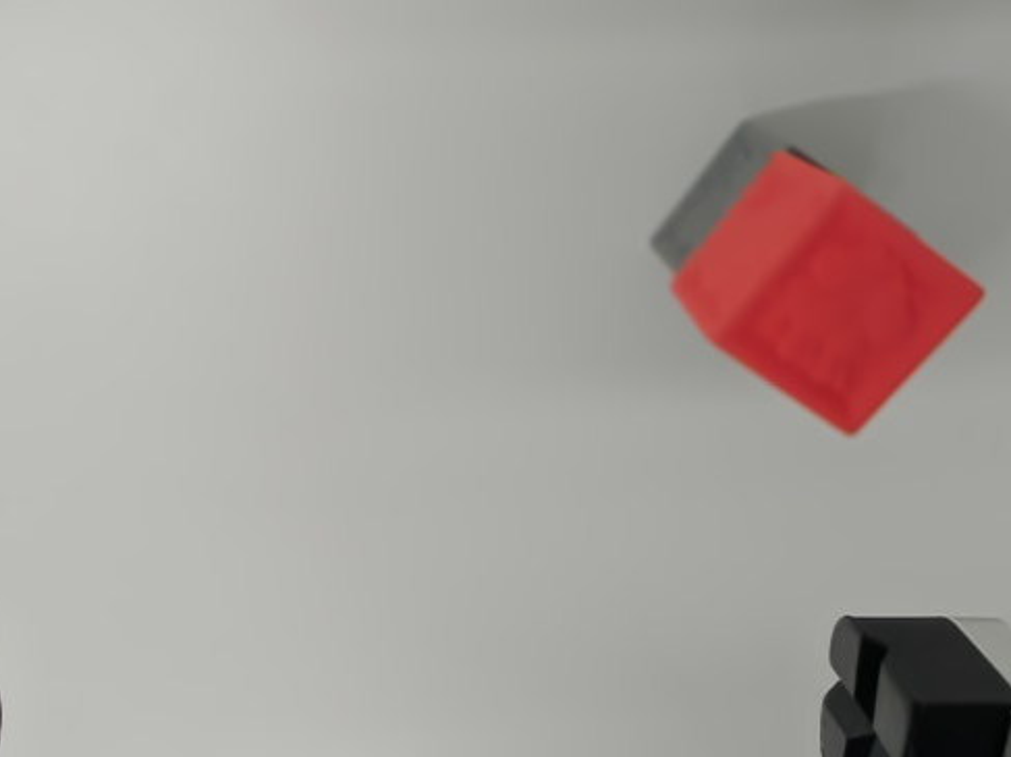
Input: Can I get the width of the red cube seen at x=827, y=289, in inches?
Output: 2.9 in
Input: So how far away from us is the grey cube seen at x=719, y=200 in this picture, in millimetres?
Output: 365 mm
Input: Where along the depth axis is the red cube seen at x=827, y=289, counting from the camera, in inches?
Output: 11.5 in
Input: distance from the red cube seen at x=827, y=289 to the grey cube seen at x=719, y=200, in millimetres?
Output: 81 mm
